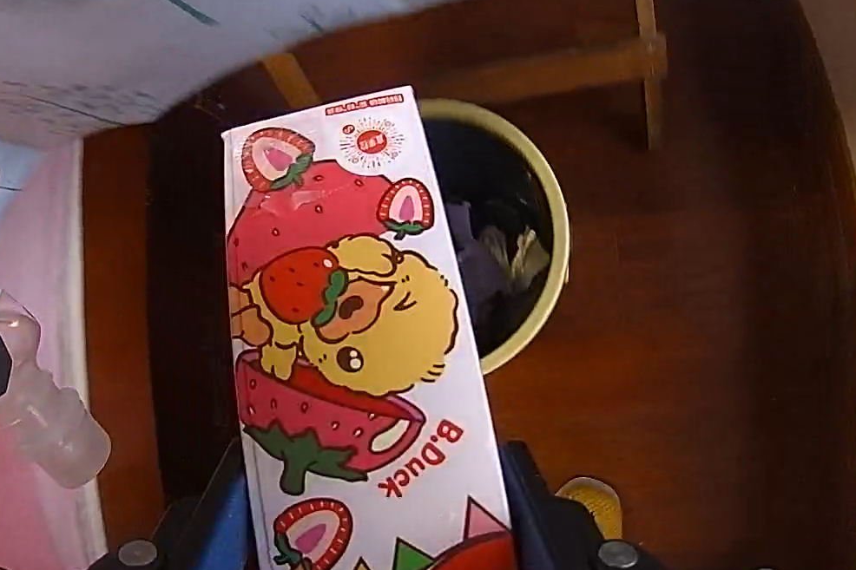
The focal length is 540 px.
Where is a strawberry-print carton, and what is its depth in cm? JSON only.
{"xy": [378, 499], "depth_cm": 9.4}
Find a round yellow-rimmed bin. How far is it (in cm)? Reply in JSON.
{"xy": [436, 111], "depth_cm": 43.7}
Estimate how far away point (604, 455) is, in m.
0.59
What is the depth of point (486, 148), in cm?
47.0
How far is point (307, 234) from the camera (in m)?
0.11
